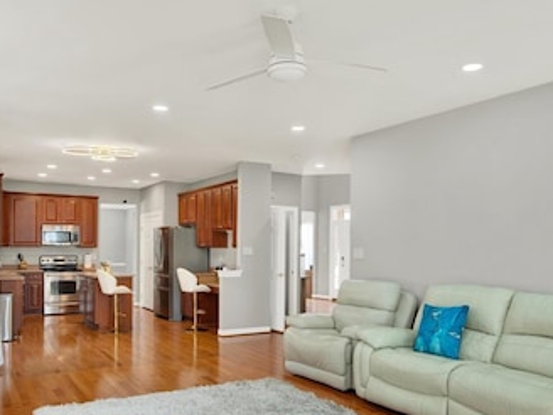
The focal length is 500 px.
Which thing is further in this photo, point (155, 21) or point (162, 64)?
point (162, 64)

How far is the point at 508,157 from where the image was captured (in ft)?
14.3

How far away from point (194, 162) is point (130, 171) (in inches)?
58.8

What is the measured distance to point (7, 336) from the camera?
6.58m

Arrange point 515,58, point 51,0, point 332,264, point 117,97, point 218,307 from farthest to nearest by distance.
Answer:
point 332,264 > point 218,307 > point 117,97 > point 515,58 > point 51,0

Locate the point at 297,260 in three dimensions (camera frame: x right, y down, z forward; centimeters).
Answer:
(33, 90, 836)

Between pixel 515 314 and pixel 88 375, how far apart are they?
3979 millimetres

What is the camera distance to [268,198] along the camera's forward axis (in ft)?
25.4

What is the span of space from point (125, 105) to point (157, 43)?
5.02ft

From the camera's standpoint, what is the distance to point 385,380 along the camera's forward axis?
4.08 meters

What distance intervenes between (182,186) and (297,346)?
17.7ft

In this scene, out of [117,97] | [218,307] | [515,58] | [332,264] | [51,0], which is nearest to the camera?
[51,0]

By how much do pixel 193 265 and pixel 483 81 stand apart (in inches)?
236

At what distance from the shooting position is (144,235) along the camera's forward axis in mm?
10522

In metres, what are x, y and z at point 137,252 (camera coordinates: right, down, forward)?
(-3.05, 0.99, 10.82)

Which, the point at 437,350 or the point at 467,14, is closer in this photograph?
the point at 467,14

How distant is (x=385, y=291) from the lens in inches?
200

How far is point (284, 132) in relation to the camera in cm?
572

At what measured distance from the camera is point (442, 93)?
4366 mm

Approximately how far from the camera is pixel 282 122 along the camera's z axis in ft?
17.2

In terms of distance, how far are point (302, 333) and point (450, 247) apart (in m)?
1.64

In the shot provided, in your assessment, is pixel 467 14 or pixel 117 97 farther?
pixel 117 97

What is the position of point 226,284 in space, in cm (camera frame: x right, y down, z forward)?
(-75, 114, 735)
